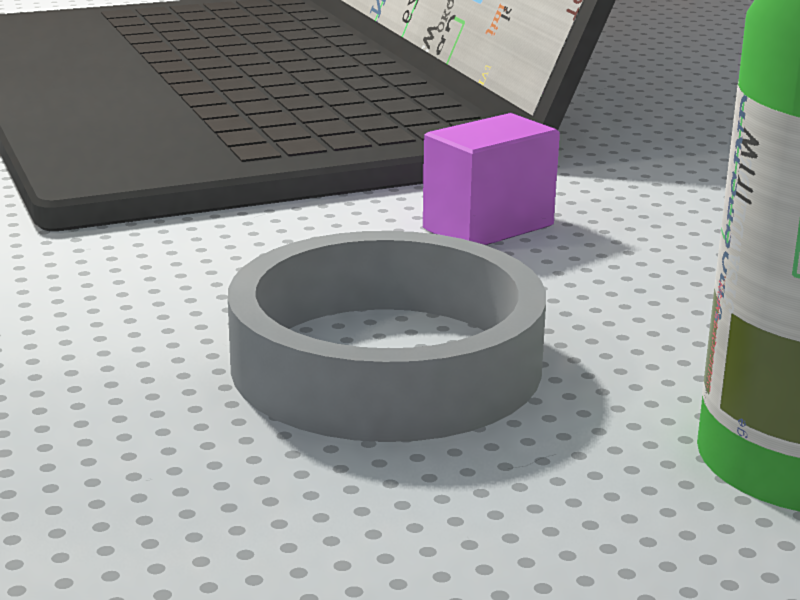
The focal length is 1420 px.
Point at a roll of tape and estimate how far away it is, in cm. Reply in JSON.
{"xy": [386, 377], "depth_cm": 37.0}
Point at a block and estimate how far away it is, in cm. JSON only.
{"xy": [490, 179], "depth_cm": 49.3}
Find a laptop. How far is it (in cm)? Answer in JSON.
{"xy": [264, 96], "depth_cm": 62.4}
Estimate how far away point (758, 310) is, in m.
0.338
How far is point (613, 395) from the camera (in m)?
0.403
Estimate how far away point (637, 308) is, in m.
0.457
